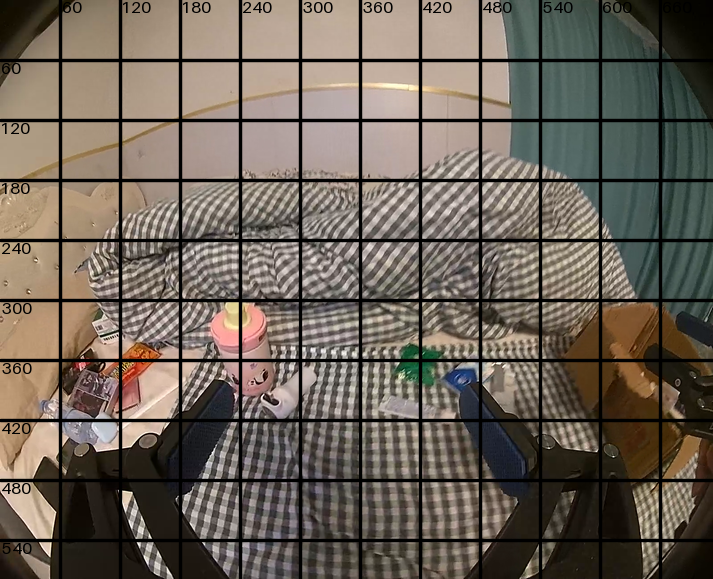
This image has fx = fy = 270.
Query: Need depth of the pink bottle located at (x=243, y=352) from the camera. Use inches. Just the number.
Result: 14.2
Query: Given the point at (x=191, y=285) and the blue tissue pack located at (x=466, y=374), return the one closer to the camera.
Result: blue tissue pack located at (x=466, y=374)
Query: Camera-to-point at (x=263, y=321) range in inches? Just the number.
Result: 14.9
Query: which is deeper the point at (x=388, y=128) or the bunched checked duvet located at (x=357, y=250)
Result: point at (x=388, y=128)
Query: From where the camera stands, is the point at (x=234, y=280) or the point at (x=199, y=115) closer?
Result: point at (x=234, y=280)
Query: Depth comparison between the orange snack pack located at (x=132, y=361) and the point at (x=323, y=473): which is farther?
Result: orange snack pack located at (x=132, y=361)
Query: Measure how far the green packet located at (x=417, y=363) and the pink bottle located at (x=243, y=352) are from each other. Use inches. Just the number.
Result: 10.8
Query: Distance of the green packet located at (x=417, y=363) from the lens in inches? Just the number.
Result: 17.3
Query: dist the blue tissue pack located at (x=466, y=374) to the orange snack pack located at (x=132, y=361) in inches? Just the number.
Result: 26.0
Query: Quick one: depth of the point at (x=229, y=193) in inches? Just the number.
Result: 17.9
